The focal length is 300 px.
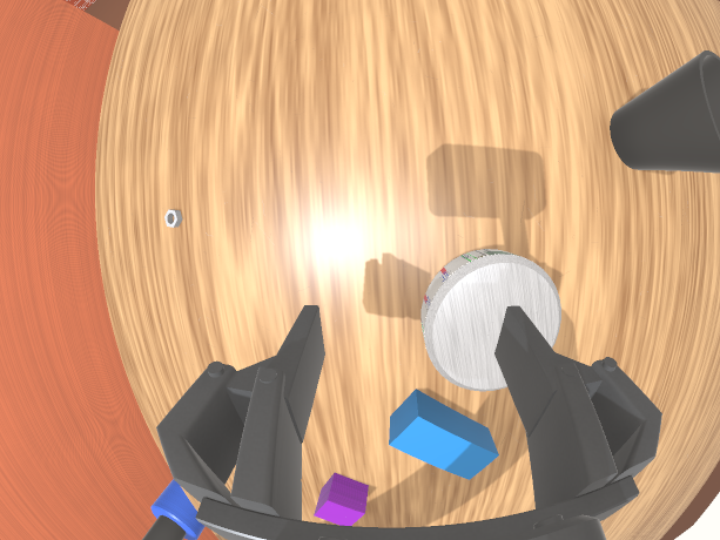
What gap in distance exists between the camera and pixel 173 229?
0.660 feet

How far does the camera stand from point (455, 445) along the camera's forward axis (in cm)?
16.7

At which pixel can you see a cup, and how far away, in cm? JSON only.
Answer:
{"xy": [670, 133], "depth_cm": 8.5}

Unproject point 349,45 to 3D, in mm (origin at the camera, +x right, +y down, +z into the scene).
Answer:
(-10, -154, 161)

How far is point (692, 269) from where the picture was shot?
14.8 centimetres

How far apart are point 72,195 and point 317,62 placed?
41.3cm

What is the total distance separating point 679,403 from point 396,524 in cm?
35.7

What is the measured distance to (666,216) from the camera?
0.147m

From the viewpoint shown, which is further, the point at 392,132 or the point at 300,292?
the point at 300,292

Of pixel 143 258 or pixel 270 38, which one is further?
pixel 143 258

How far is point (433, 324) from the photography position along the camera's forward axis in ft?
0.497

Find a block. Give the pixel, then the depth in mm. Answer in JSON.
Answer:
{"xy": [441, 436], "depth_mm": 166}

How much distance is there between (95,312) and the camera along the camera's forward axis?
327 mm

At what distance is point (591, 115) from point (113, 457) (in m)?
0.721

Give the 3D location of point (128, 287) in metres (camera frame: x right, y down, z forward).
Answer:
(-0.218, 0.018, 0.219)

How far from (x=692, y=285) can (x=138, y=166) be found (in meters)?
0.525

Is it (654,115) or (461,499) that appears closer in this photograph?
(654,115)

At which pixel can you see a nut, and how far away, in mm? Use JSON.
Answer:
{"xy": [176, 218], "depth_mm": 192}

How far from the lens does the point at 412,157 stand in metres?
0.171

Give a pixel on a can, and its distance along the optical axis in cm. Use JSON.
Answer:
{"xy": [479, 314], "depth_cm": 14.8}

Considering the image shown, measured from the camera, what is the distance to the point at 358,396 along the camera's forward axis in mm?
204
